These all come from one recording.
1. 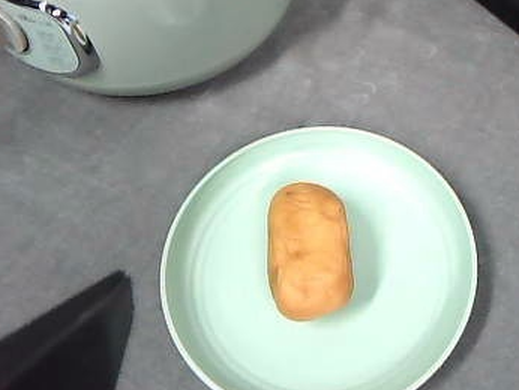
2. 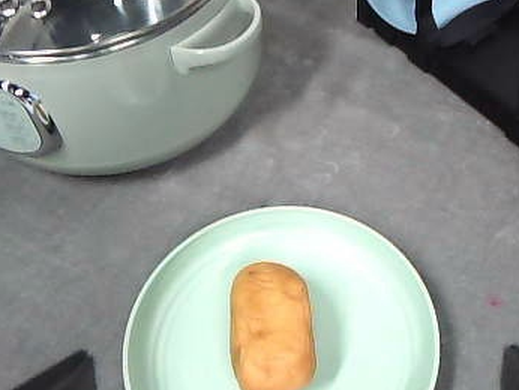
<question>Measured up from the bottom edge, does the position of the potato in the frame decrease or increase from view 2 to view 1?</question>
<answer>Increase.</answer>
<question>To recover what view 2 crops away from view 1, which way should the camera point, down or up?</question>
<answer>Down.</answer>
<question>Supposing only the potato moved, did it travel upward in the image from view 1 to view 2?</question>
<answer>No.</answer>
